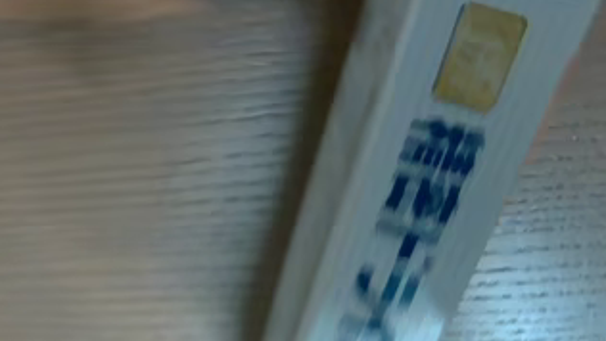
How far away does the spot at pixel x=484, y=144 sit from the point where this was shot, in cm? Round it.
8 centimeters.
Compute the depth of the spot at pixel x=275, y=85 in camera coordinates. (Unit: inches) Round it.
6 inches.
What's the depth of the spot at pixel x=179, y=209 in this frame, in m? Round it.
0.17 meters.
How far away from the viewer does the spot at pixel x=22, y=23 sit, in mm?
156 millimeters.
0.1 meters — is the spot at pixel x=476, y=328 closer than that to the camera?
No.
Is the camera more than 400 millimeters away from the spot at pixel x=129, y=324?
No.
